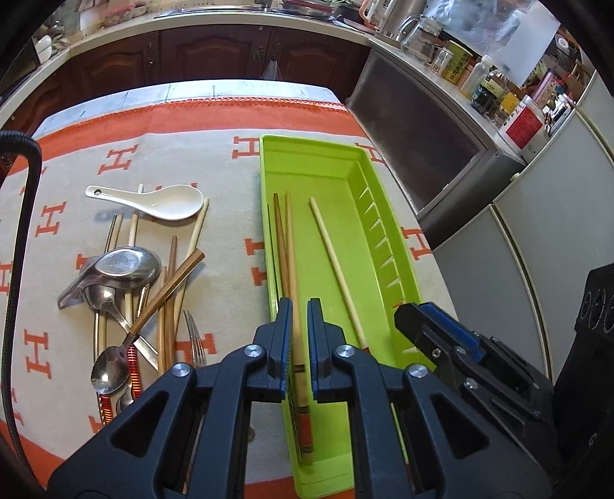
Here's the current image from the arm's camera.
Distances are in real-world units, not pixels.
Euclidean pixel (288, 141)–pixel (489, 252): 19.9 in
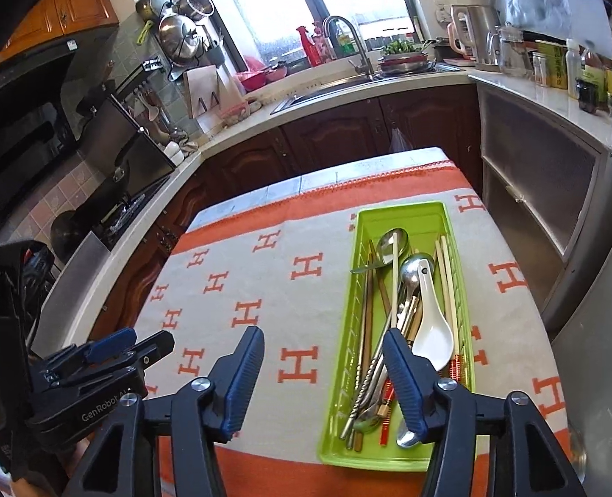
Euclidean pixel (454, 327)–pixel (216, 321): 12.6 in
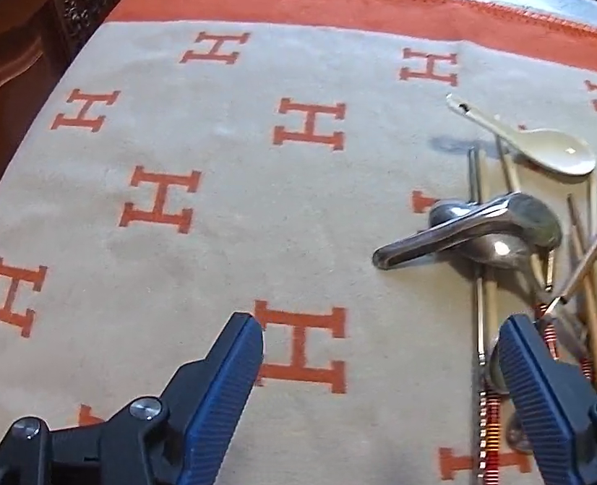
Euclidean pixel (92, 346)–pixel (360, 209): 6.6 in
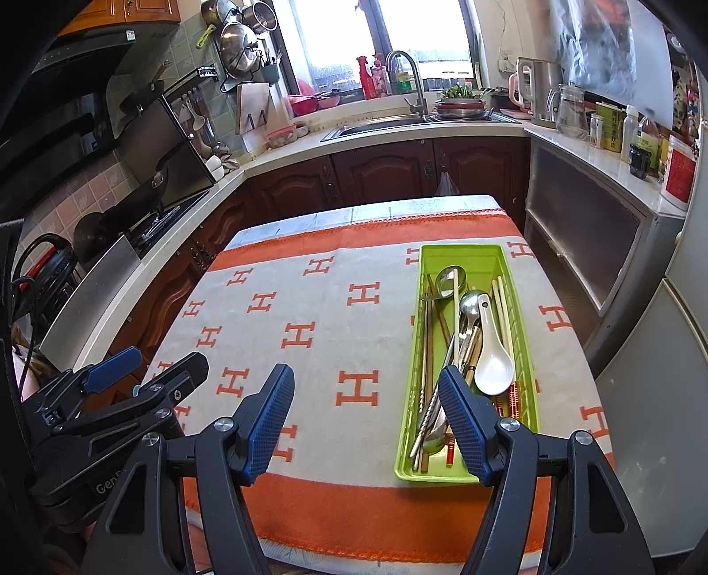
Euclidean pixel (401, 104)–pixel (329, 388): 54.8 in
